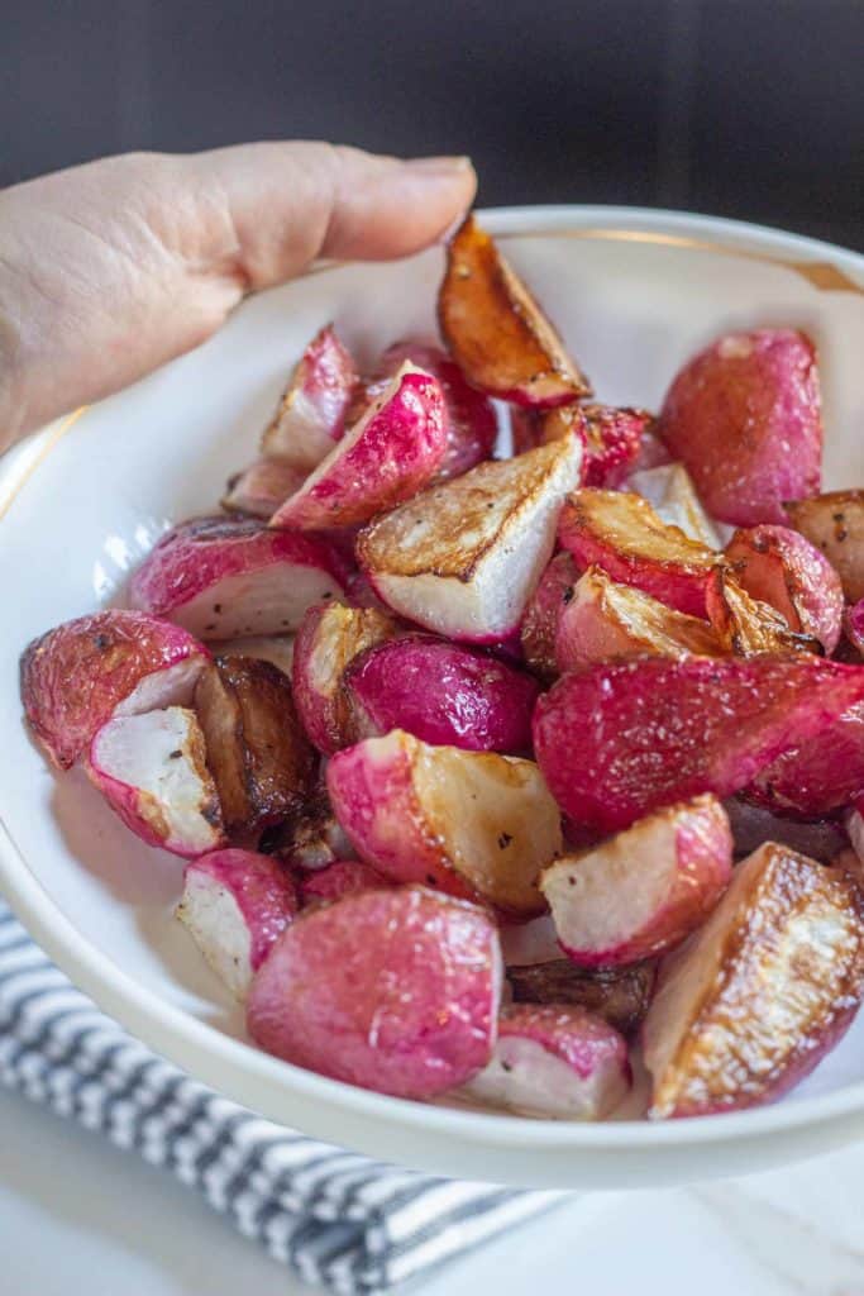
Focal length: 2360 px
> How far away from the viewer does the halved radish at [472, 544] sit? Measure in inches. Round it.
Roughly 13 inches
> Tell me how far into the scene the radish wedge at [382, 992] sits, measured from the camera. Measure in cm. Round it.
Roughly 28 centimeters
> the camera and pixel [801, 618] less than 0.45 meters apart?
Yes
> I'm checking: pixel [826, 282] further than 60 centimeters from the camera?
No
